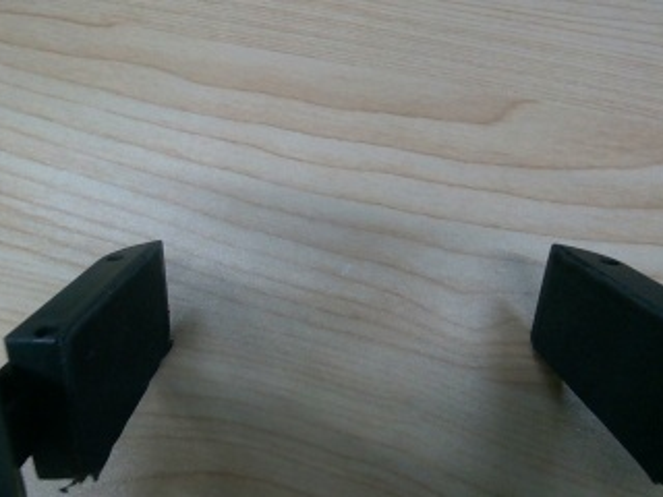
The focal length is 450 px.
the spot at (x=160, y=226) depth from viewpoint (centimeters)	11.3
depth of the spot at (x=216, y=421) (centimeters)	9.2
camera depth of the spot at (x=81, y=127) (centimeters)	12.6
real distance the spot at (x=117, y=299) to the spot at (x=216, y=421) (centimeters)	3.8
lens-to-spot at (x=485, y=324) distance (centimeters)	10.5
